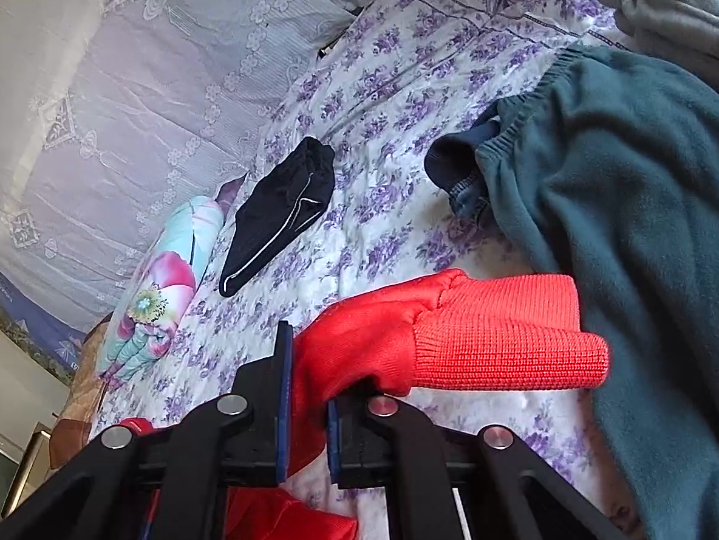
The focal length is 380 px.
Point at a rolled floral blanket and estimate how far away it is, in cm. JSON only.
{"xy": [164, 285], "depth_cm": 72.9}
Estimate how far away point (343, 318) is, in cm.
10.6
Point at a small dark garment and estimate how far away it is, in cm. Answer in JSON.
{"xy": [279, 206], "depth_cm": 60.8}
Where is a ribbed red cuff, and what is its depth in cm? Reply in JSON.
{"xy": [504, 341], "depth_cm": 8.4}
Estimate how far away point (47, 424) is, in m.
1.421
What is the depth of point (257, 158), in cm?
83.9
